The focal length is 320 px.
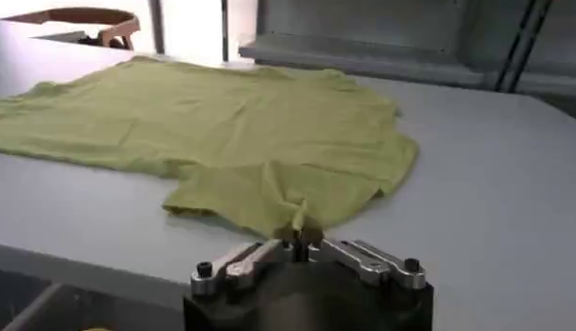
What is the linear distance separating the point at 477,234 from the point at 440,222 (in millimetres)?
30

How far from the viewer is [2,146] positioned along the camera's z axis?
34.0cm

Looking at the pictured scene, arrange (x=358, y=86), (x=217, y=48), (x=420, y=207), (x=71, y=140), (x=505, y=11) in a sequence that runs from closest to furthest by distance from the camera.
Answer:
(x=420, y=207) < (x=71, y=140) < (x=358, y=86) < (x=505, y=11) < (x=217, y=48)

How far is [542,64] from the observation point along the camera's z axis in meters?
1.285

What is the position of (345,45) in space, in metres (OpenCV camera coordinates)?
(0.252, -0.529, 1.387)

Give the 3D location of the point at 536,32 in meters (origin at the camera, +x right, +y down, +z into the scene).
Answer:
(0.757, -0.404, 0.949)

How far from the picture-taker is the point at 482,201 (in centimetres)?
30.2

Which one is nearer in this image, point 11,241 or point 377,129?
point 11,241

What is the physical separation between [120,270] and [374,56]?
4.054 feet

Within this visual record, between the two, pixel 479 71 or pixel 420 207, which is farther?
pixel 479 71

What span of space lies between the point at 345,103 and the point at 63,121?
0.403 metres

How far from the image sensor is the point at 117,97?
49.2 cm

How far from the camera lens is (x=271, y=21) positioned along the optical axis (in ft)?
5.042

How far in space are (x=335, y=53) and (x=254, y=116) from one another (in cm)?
90.0

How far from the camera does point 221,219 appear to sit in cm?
25.9

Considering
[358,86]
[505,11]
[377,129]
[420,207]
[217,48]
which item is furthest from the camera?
[217,48]

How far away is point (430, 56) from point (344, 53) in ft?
1.241

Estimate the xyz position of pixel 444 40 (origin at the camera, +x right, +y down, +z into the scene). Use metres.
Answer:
(0.711, -0.569, 1.424)

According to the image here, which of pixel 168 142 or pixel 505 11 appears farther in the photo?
pixel 505 11

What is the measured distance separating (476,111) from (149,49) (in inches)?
78.27

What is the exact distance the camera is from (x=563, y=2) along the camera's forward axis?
4.050 ft

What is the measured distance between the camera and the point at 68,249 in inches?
8.76

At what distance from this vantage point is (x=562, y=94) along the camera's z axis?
1191 millimetres
